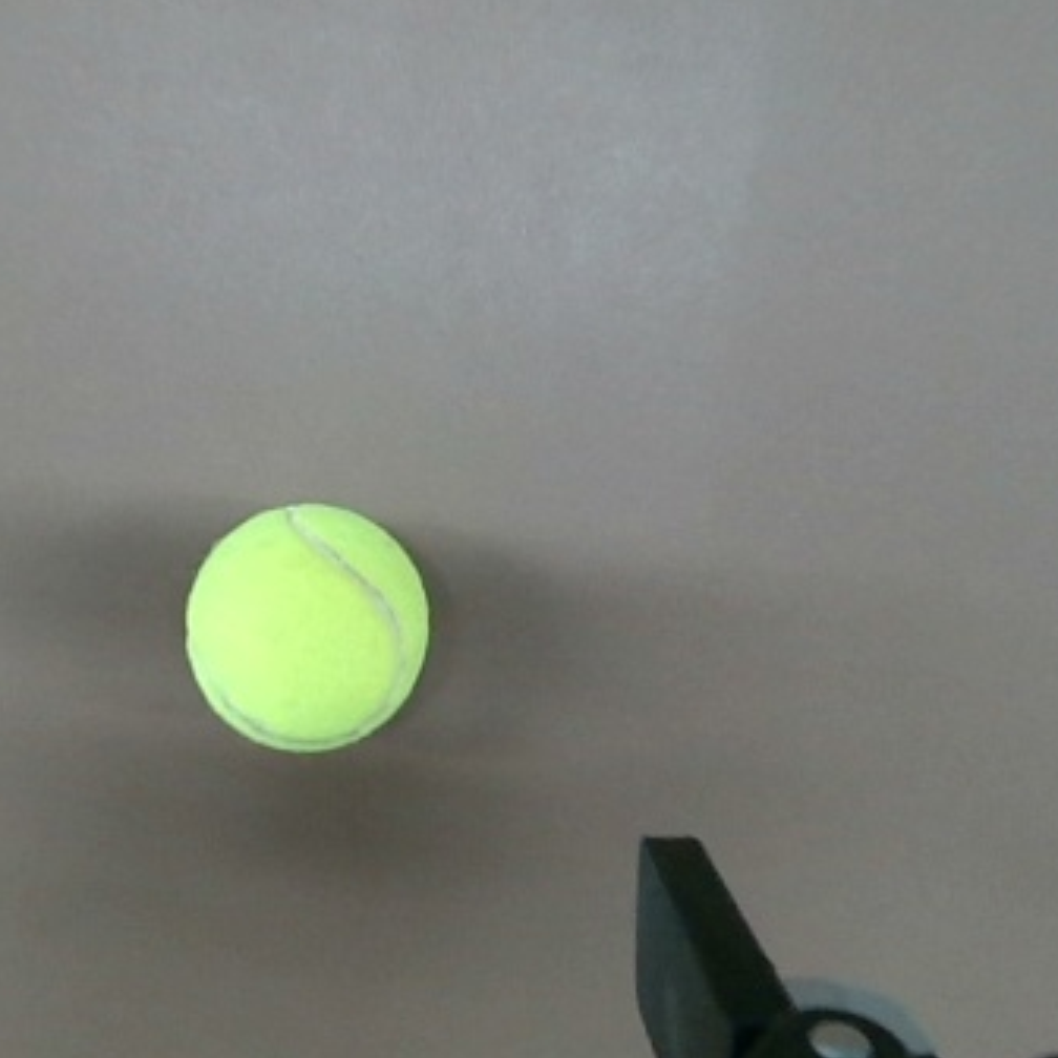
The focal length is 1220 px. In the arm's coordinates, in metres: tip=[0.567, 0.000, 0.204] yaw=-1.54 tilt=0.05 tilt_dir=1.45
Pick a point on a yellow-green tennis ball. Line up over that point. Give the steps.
Yellow-green tennis ball: at (303, 602)
Going straight down, the gripper lands at: (352, 581)
Error right in the picture ≈ -0.013 m
Error up in the picture ≈ -0.006 m
Picture right, in the arm's axes = (cos(yaw), sin(yaw)) = (cos(-1.54), sin(-1.54)) = (0.031, -1.000)
Picture up, in the arm's axes = (-sin(yaw), cos(yaw)) = (1.000, 0.031)
Move = error right · picture right + error up · picture up = -0.013 · (0.031, -1.000) + (-0.006) · (1.000, 0.031) = (-0.006, 0.013) m
New position = tip + move = (0.567, 0.000) + (-0.006, 0.013) = (0.561, 0.013) m
Length of the move = √((-0.006)² + 0.013²) = 0.014 m
Lined up before moving (within 0.02 m)? 0.014 < 0.02, so yes
